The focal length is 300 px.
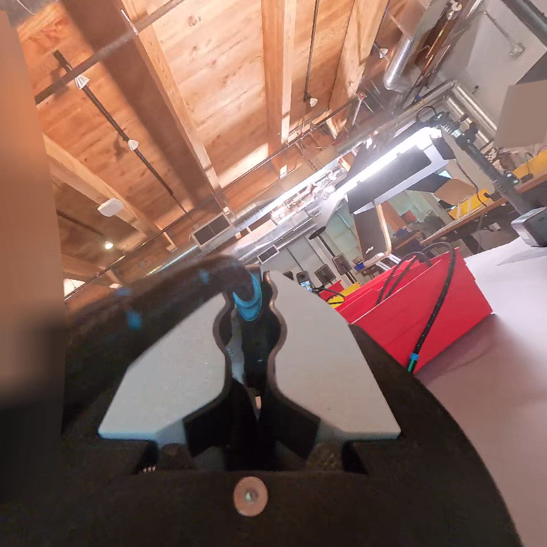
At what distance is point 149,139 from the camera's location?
3439mm

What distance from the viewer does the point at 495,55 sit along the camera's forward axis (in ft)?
15.494

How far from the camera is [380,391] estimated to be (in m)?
0.074

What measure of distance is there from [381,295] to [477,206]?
2.630m

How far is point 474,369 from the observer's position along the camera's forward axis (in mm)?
333

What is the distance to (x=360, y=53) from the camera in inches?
162.29

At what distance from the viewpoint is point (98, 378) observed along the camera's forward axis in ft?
0.229

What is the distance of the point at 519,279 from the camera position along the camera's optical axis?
507 mm

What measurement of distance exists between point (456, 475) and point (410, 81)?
575.8 cm

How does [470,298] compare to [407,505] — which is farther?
[470,298]

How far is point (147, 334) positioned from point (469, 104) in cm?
661.1

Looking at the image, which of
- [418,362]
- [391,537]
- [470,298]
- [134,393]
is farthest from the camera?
[470,298]

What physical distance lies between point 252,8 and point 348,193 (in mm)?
3055

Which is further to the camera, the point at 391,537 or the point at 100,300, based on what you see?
the point at 100,300

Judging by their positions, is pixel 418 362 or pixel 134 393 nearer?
pixel 134 393

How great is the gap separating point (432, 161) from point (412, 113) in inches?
209.52

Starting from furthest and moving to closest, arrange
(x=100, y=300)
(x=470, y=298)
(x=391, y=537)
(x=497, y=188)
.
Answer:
(x=497, y=188) → (x=470, y=298) → (x=100, y=300) → (x=391, y=537)

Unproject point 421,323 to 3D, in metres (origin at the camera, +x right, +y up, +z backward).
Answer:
(0.193, -0.071, -0.410)

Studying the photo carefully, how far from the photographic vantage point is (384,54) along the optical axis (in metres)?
4.578

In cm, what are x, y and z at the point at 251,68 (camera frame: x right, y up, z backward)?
(-29.6, 233.2, -358.3)

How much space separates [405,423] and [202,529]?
47mm

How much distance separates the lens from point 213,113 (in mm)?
3775

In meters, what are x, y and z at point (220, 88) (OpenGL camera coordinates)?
(-0.647, 2.095, -3.523)
